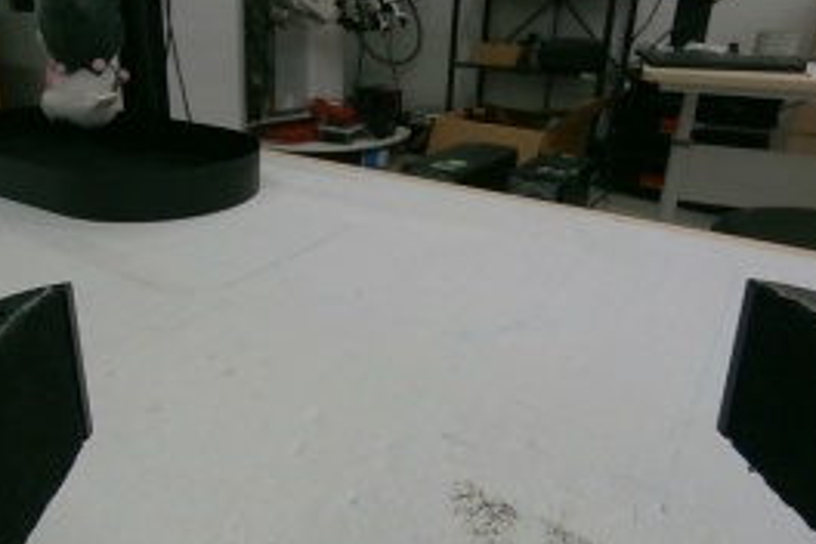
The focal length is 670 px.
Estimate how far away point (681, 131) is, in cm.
161.5
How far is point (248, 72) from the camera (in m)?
2.933
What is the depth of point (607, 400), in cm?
23.8
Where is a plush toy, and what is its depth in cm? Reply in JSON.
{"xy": [81, 35], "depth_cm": 50.6}
